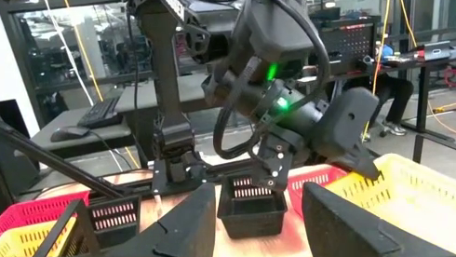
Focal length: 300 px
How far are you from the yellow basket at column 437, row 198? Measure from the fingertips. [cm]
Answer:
approx. 34 centimeters
